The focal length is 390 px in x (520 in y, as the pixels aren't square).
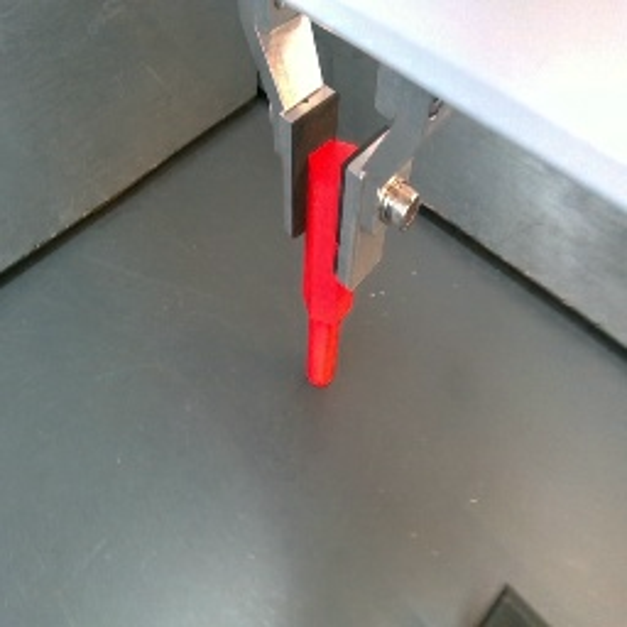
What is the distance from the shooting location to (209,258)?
0.243 metres

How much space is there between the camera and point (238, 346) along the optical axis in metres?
0.213

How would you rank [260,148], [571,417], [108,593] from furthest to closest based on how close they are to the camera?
[260,148] → [571,417] → [108,593]

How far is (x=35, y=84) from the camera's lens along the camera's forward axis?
0.752ft

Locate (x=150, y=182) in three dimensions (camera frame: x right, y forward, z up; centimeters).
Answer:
(-11.2, 27.5, 7.2)

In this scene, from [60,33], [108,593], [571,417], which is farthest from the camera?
[60,33]

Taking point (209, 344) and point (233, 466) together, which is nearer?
point (233, 466)

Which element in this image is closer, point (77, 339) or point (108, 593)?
point (108, 593)

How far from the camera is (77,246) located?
24.4 cm

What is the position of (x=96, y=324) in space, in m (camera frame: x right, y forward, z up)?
(-0.119, 0.216, -0.004)

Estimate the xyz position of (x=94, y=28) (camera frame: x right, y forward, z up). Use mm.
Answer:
(-137, 246, 140)

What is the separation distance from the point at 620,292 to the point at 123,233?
0.987 ft

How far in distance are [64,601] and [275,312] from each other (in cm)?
13.9

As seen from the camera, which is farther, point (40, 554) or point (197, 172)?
point (197, 172)

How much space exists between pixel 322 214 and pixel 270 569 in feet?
0.370

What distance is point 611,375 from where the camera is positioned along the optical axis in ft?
0.699

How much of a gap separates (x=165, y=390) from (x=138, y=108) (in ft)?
0.522

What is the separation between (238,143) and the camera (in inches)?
11.82

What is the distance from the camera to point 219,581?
0.159 meters

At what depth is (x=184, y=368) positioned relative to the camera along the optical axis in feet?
0.673

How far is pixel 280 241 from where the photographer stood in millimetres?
252

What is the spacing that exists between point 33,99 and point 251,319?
0.544 feet

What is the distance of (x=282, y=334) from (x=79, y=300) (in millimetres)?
121
